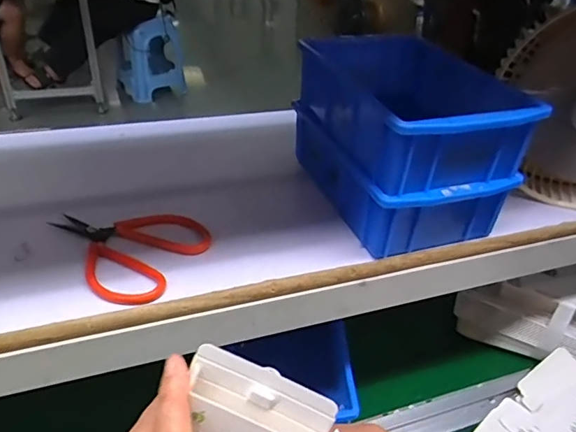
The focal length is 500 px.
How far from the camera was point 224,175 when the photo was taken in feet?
1.898

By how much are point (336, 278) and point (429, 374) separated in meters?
0.337

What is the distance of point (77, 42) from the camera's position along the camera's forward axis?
254.9 centimetres

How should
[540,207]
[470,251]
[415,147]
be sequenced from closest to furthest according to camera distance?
[415,147]
[470,251]
[540,207]

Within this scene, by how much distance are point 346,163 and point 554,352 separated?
36.6 centimetres

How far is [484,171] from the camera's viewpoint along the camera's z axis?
1.271 feet

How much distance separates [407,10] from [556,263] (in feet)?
2.453

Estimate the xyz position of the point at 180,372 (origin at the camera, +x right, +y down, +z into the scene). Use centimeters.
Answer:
(-5.2, 7.6, 24.5)

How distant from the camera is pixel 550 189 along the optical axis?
0.515 metres

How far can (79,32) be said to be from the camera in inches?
98.92

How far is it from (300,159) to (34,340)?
296 millimetres

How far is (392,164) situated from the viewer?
36.4cm

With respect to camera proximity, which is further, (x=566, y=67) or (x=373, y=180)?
(x=566, y=67)

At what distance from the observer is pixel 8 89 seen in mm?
2543

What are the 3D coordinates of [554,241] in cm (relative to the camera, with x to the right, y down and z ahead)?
(25.5, 2.4, 47.5)

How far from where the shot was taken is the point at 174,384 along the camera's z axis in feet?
0.789

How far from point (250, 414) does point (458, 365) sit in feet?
1.557

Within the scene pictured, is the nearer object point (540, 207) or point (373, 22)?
point (540, 207)

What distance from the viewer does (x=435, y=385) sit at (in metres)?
0.655

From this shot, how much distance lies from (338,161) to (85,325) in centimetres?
23.6

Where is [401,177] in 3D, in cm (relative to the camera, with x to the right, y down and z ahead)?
(8.2, -2.8, 36.3)

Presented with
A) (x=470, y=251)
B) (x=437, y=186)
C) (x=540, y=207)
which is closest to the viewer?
(x=437, y=186)
